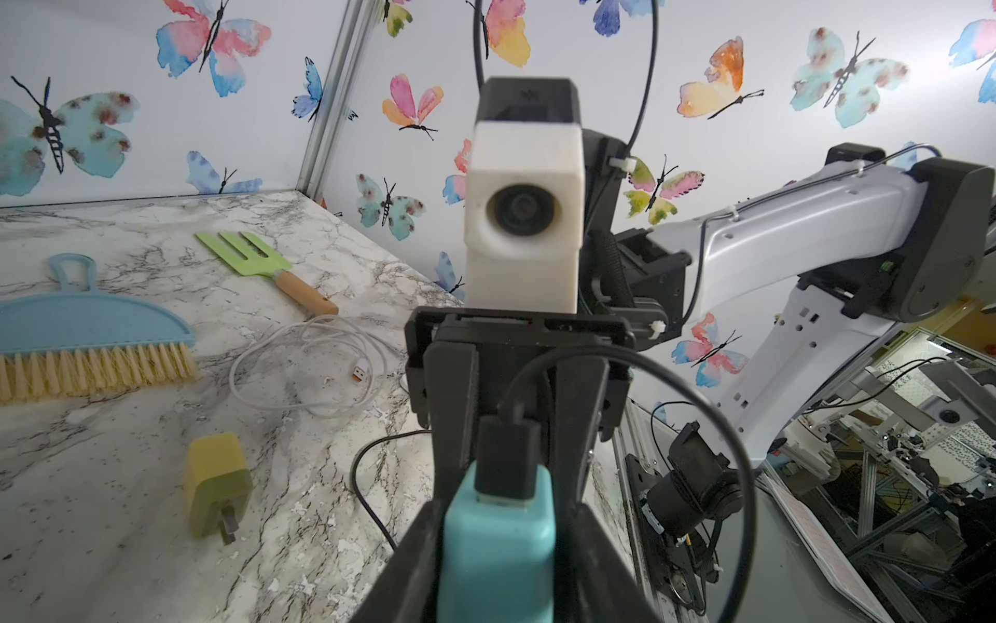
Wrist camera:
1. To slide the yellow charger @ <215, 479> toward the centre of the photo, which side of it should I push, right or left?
Left.
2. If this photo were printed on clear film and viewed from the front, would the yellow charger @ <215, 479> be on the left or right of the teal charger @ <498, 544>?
Left.
